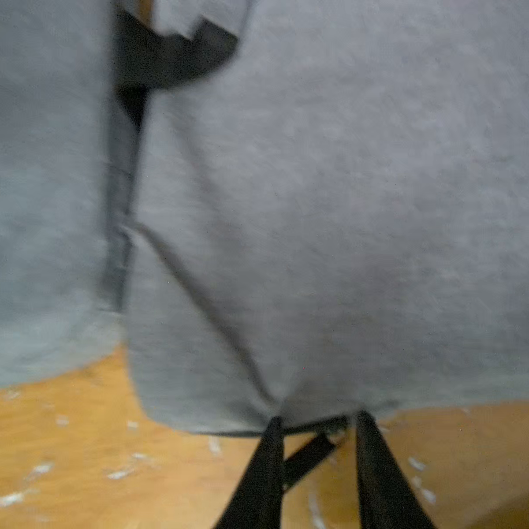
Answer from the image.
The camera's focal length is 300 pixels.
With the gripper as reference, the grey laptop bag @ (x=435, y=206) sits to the right.
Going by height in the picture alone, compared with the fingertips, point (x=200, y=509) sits lower.
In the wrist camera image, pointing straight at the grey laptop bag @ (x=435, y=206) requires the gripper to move up.
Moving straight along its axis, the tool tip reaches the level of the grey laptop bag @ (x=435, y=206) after 3.9 cm.
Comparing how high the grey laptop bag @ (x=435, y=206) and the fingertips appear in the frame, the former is higher.
